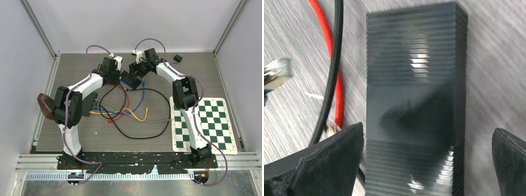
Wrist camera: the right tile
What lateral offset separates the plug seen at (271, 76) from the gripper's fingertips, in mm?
84 millimetres to the left to line up with the plug seen at (271, 76).
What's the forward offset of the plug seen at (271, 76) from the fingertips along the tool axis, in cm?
Roughly 1.3 centimetres.
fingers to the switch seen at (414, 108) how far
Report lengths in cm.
Estimated at 1.6 centimetres.
